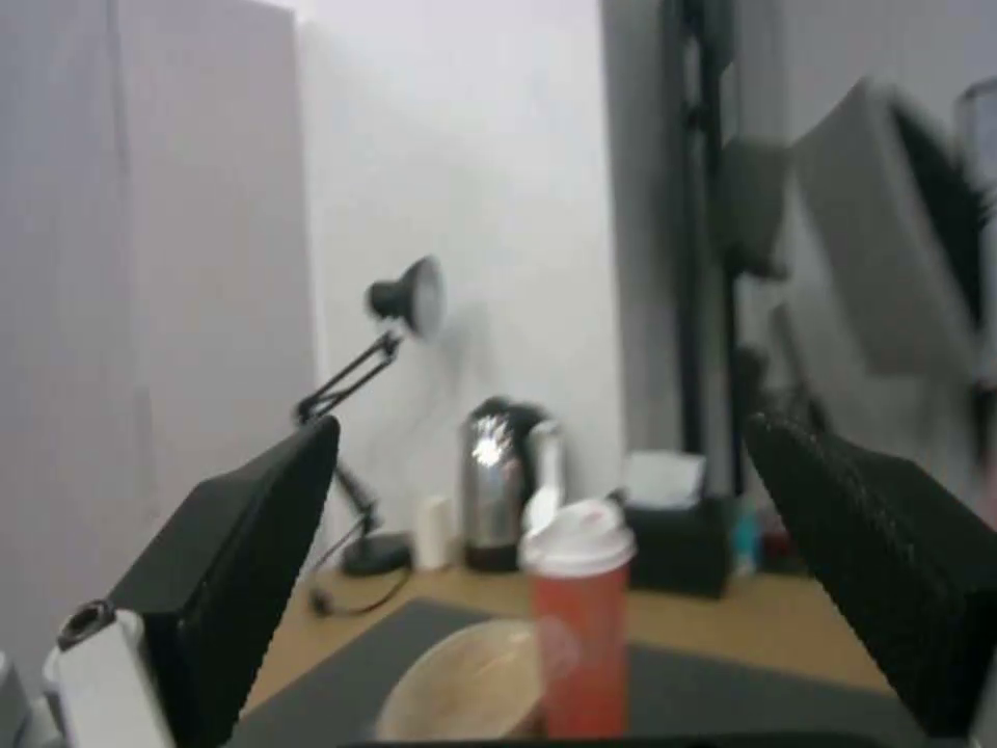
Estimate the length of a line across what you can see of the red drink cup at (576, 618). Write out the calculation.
Physical span: about 7.1 cm
Opposite edges: (535, 618), (625, 618)
Apparent span = 625 - 535 = 90 px
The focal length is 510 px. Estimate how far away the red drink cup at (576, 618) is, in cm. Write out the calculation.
Distance = focal length * physical span / apparent span = 510 * 7.1 / 90 = 40.2 cm
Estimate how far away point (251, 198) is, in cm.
127.7
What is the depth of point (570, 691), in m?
0.389
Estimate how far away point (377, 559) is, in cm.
97.8
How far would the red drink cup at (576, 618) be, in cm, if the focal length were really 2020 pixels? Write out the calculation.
Distance = focal length * physical span / apparent span = 2020 * 7.1 / 90 = 159.4 cm
